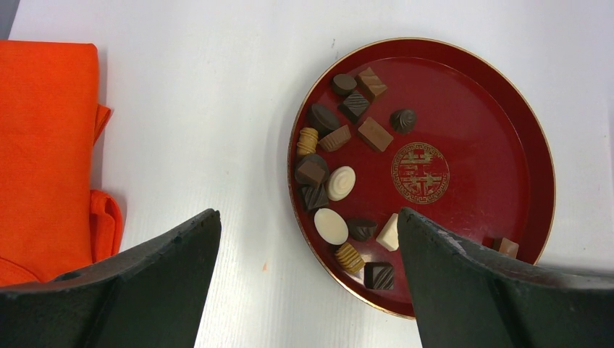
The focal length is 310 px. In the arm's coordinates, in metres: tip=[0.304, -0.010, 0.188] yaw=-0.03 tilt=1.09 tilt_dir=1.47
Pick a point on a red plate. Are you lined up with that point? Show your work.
Red plate: pixel (465, 170)
Going straight down, the gripper lands at: (287, 227)
Offset right in the image ~ 0.205 m
Offset up in the image ~ 0.065 m
Image right, in the arm's axes = (cos(yaw), sin(yaw)) = (cos(-0.03), sin(-0.03)) = (1.000, -0.030)
Image up, in the arm's axes = (-sin(yaw), cos(yaw)) = (0.030, 1.000)
Move = offset right * image right + offset up * image up = 0.205 * (1.000, -0.030) + 0.065 * (0.030, 1.000) = (0.207, 0.059) m
Target = tip + move = (0.304, -0.010) + (0.207, 0.059) = (0.511, 0.049) m
Distance to move = sqrt(0.207**2 + 0.059**2) = 0.215 m
Lined up (within 0.02 m)? 0.215 >= 0.02, so no
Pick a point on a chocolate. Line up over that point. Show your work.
Chocolate: pixel (373, 134)
Going straight down, the gripper lands at: (287, 227)
Offset right in the image ~ 0.091 m
Offset up in the image ~ 0.098 m
Image right, in the arm's axes = (cos(yaw), sin(yaw)) = (cos(-0.03), sin(-0.03)) = (1.000, -0.030)
Image up, in the arm's axes = (-sin(yaw), cos(yaw)) = (0.030, 1.000)
Move = offset right * image right + offset up * image up = 0.091 * (1.000, -0.030) + 0.098 * (0.030, 1.000) = (0.094, 0.095) m
Target = tip + move = (0.304, -0.010) + (0.094, 0.095) = (0.398, 0.085) m
Distance to move = sqrt(0.094**2 + 0.095**2) = 0.134 m
Lined up before moving (within 0.02 m)? 0.134 >= 0.02, so no
